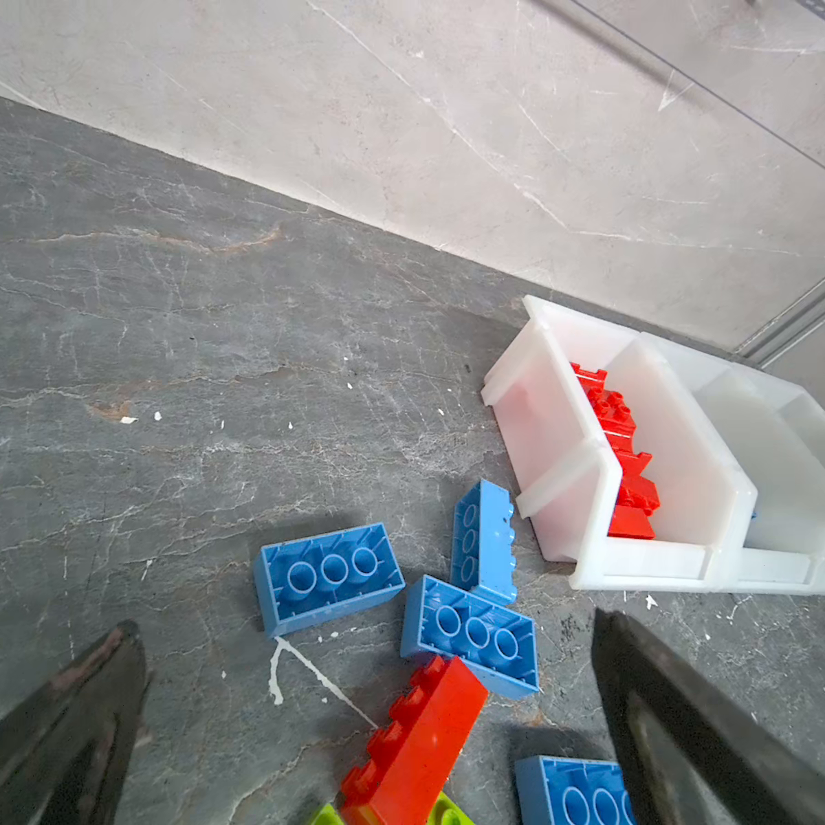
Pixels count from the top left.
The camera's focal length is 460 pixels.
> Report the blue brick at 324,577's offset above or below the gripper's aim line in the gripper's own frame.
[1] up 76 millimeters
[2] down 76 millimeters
[2]
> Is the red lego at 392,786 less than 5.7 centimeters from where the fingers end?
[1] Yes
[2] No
[2]
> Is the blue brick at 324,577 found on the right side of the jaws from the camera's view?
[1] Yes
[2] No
[2]
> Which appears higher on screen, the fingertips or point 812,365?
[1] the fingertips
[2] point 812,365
[2]
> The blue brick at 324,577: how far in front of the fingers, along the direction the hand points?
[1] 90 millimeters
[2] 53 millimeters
[1]
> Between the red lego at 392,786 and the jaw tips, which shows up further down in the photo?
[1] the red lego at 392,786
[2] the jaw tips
[1]
